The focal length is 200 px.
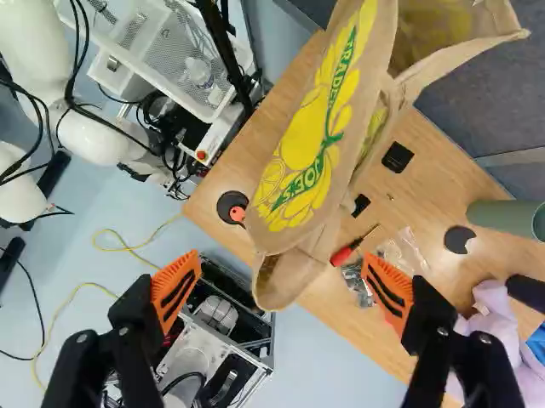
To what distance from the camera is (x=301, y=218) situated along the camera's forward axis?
29.7 centimetres

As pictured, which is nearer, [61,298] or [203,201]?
[203,201]

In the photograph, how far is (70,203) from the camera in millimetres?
1240

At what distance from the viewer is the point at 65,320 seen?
1316 mm

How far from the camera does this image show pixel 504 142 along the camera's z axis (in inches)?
18.25

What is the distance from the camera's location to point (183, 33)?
0.598 metres

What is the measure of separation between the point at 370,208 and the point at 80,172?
1.606 metres

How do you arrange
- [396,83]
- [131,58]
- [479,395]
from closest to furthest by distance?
[479,395]
[396,83]
[131,58]

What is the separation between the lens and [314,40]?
19.98 inches

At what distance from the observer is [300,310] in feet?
4.208

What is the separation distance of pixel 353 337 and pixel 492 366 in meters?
0.627

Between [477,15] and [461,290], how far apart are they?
0.636 m

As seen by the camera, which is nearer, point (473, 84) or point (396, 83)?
point (396, 83)

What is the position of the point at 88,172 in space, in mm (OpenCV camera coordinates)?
(-1143, -241, 1216)

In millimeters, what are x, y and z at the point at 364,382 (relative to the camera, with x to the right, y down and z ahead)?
(552, 1114, 1315)

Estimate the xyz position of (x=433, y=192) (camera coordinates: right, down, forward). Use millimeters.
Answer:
(412, -53, 545)

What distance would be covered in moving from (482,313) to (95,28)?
1.332 m

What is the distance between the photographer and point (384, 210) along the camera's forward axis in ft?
1.813

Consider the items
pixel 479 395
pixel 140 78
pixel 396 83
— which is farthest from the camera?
pixel 140 78

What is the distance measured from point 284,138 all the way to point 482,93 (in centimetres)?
41.8

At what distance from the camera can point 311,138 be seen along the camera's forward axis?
391 millimetres

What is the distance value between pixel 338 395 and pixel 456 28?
1.821 metres

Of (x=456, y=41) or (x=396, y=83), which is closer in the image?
(x=396, y=83)
